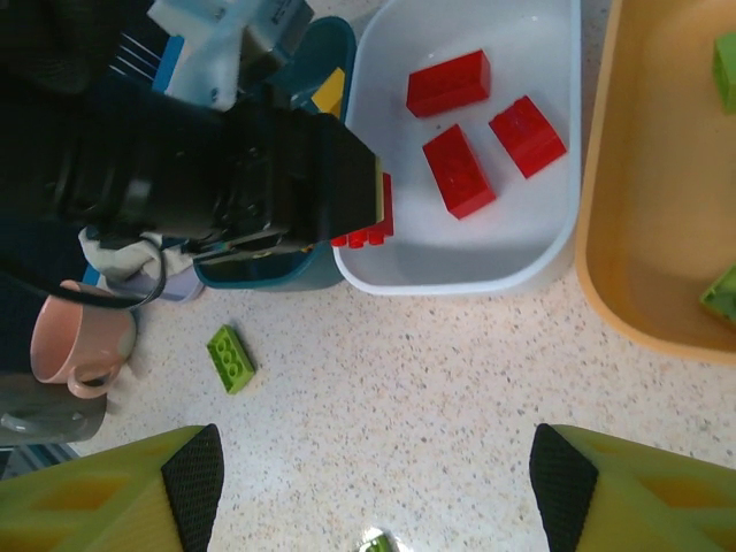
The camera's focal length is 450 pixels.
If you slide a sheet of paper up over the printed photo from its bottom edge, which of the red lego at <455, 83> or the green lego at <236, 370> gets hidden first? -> the green lego
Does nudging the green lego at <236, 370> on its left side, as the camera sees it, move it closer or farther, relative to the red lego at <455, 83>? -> closer
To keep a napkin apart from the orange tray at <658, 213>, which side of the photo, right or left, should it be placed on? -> left
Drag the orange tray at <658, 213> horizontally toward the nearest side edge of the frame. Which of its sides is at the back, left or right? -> left
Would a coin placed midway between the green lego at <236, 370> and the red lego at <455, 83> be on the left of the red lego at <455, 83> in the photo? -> yes
